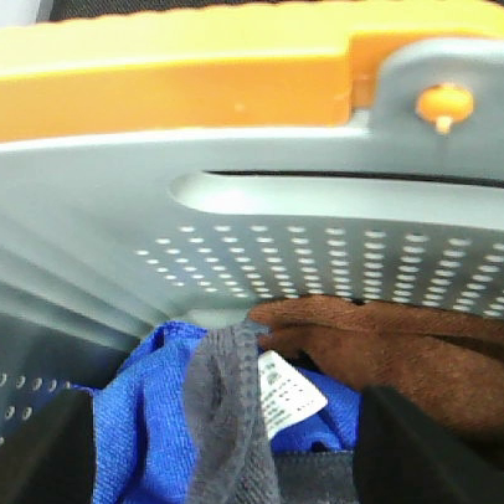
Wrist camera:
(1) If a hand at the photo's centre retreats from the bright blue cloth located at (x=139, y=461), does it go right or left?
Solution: right
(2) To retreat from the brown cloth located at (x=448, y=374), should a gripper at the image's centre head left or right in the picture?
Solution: left
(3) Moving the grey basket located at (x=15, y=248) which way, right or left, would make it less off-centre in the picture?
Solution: right
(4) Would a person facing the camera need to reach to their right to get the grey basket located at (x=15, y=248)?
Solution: yes
